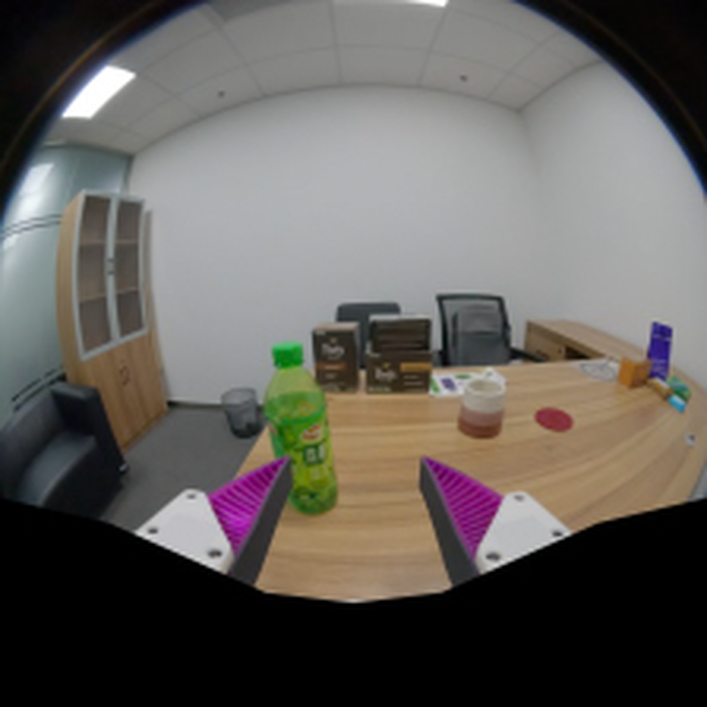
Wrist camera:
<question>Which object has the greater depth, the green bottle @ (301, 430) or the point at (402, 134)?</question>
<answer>point at (402, 134)</answer>
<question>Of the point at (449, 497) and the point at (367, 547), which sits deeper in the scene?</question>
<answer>point at (367, 547)</answer>
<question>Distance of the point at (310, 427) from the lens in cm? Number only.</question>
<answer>24.5</answer>
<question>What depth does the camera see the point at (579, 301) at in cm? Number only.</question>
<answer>129.1</answer>
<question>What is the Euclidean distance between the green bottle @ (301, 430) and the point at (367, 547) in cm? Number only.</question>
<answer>14.4</answer>
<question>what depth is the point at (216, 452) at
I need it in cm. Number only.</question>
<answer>162.6</answer>
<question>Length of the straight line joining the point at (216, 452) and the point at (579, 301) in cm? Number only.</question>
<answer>261.1</answer>
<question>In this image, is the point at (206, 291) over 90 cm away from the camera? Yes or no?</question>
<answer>Yes</answer>
